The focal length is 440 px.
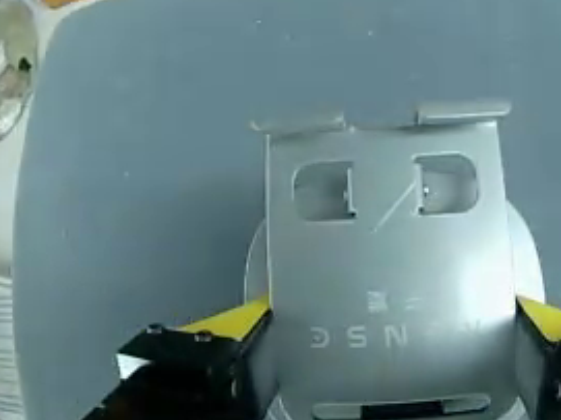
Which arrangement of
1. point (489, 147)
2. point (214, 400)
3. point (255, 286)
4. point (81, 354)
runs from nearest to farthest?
point (214, 400) < point (489, 147) < point (255, 286) < point (81, 354)

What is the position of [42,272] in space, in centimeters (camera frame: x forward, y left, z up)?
(25.2, 15.7, -4.4)

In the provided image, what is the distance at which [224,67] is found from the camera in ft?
0.84

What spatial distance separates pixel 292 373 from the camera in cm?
11.0

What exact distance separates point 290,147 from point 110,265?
17.0 centimetres

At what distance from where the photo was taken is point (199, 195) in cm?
23.8

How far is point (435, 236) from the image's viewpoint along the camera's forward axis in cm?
10.3

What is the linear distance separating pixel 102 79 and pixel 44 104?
0.06 meters

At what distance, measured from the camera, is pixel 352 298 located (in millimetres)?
106

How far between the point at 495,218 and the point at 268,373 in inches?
2.73

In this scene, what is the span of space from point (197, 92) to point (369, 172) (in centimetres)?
17.4

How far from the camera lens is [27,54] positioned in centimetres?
124.3

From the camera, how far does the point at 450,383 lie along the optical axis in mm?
98

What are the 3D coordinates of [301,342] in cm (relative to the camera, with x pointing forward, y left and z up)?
(10.9, -0.4, -3.4)

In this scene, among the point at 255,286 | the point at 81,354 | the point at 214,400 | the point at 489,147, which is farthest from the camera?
the point at 81,354

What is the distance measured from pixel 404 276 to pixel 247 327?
4.0 cm

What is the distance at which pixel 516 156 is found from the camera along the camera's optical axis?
7.99 inches

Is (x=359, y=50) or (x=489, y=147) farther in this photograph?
(x=359, y=50)

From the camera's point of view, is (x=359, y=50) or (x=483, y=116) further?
(x=359, y=50)

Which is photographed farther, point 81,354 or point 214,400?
point 81,354

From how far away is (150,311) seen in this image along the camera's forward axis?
230 millimetres

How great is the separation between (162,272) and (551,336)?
19.7 cm

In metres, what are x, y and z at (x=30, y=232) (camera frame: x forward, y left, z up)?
(0.261, 0.172, -0.021)
